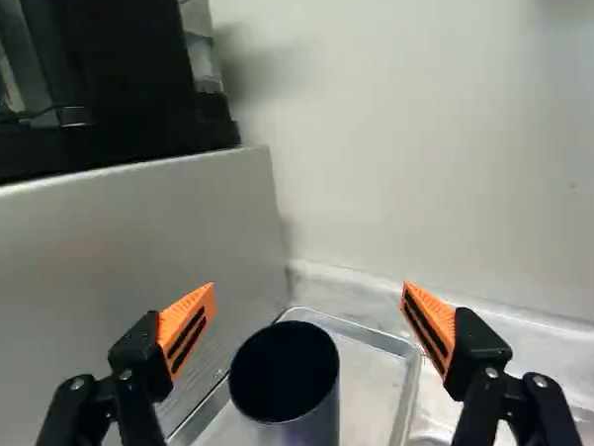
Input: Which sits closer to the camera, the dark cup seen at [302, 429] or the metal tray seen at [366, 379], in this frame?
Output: The dark cup
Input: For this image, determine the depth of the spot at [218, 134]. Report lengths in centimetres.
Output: 31.6 centimetres
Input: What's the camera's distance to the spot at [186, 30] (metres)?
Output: 0.309 metres
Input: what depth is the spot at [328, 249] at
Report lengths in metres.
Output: 0.444 metres
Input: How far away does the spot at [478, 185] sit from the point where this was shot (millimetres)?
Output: 289 millimetres
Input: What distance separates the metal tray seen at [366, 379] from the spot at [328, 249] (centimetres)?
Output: 21.5 centimetres
